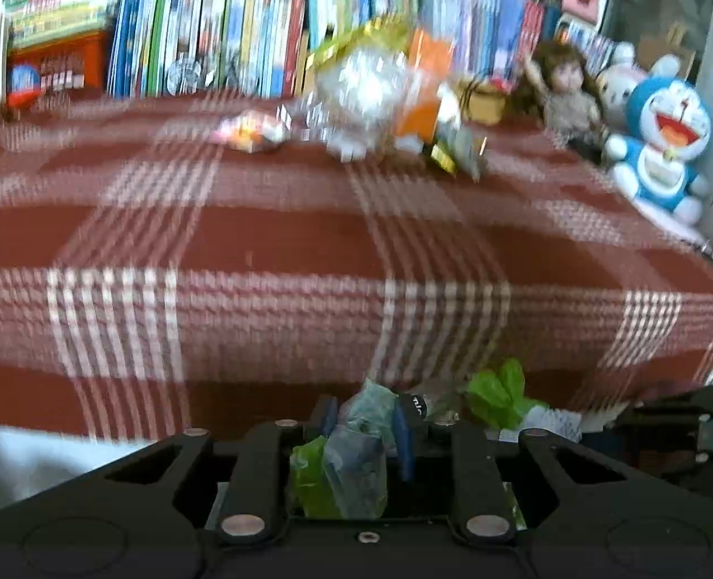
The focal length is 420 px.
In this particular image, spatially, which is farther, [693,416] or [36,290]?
[36,290]

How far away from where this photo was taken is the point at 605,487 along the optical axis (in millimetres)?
60

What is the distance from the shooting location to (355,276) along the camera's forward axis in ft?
0.811

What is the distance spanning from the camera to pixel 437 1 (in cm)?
66.4

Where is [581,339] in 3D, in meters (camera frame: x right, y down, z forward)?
(0.178, 0.039, 0.296)

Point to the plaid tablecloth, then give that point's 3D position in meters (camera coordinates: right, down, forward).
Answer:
[282, 242], at (-0.047, -0.030, 0.263)

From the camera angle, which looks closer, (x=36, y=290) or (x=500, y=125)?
(x=36, y=290)

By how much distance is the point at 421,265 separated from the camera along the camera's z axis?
0.267 m

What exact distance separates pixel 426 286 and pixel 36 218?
0.942 ft

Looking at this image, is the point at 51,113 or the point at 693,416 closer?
the point at 693,416

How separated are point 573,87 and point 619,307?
587 mm

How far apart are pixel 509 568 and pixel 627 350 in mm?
349

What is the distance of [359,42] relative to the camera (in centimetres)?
40.3

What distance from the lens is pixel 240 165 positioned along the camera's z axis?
0.361 m

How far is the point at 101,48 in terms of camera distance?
0.556m

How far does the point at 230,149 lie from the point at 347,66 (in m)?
0.152

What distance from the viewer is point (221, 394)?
26.3 centimetres

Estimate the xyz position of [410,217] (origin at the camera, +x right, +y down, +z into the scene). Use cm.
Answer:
(4.2, -5.7, 32.4)

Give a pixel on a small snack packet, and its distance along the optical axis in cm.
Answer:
(251,132), 39.1 cm
